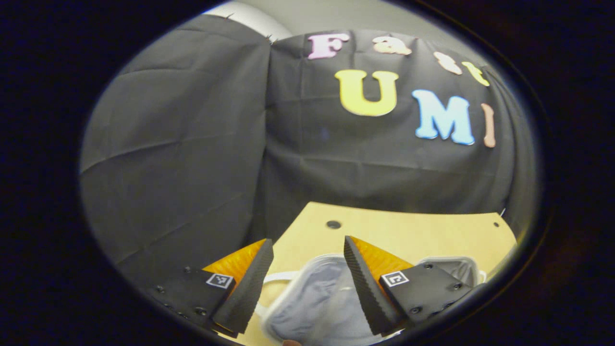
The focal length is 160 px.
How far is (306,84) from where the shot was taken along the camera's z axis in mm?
891

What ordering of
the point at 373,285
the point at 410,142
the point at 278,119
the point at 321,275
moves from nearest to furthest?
the point at 373,285
the point at 321,275
the point at 410,142
the point at 278,119

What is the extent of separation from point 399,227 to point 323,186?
1.866 ft

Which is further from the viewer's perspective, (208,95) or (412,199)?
(412,199)

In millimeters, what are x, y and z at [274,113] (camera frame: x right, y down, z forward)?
(-243, -521, 1024)

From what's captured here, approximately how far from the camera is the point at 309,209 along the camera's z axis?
0.692m

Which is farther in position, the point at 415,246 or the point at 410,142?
the point at 410,142

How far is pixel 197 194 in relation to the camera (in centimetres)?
61.6

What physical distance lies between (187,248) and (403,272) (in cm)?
86.3

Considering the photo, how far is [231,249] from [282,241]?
1.983ft

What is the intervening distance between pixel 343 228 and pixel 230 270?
20.78 inches

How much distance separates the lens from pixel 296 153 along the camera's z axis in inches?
40.21

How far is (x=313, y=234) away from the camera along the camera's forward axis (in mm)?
512

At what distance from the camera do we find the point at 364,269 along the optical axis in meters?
0.082

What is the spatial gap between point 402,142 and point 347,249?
86.8 cm

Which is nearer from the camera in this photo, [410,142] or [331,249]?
[331,249]

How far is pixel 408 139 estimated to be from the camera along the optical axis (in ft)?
2.413

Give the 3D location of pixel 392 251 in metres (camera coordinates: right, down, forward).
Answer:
(0.275, 0.276, 0.385)

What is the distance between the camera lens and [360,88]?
77.4 cm

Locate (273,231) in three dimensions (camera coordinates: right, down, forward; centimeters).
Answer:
(-28.8, 54.1, 121.8)

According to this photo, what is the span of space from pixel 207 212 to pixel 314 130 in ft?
2.752

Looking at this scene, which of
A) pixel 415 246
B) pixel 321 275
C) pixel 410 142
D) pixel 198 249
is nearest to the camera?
pixel 321 275

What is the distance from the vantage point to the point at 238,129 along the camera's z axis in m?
0.842
